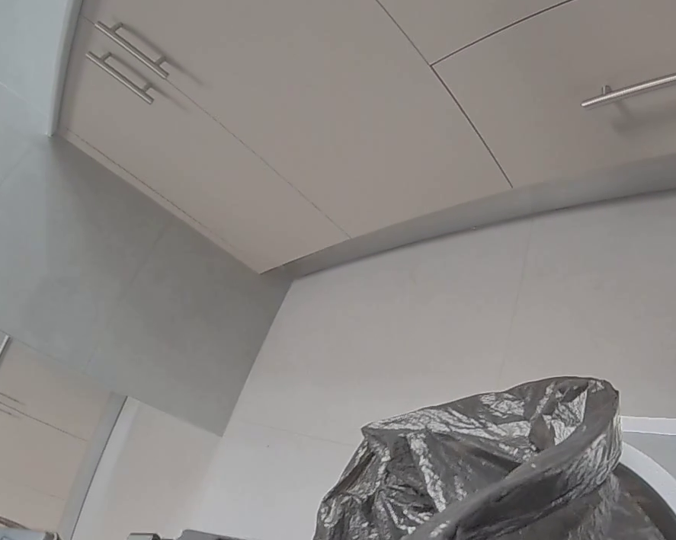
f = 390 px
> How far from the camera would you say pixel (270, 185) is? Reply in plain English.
I'd estimate 800 mm.
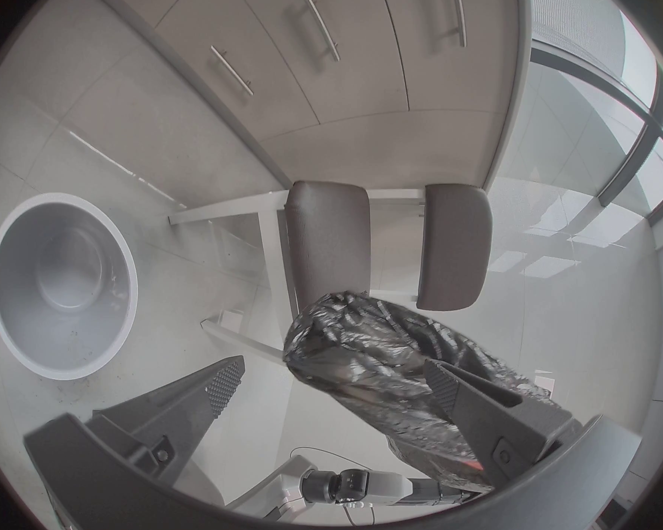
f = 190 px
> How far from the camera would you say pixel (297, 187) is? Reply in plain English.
I'd estimate 230 mm.
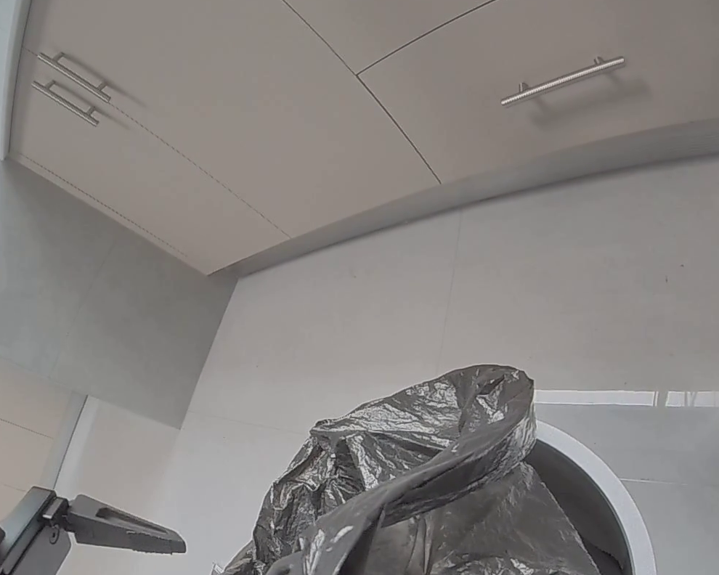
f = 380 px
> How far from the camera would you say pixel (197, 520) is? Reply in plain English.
I'd estimate 704 mm.
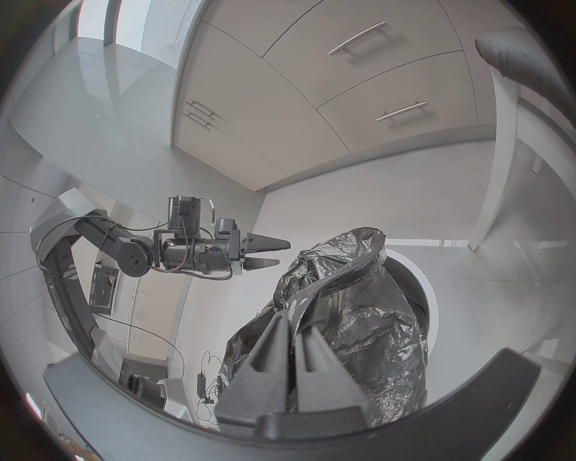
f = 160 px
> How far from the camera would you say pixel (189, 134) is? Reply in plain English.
I'd estimate 646 mm.
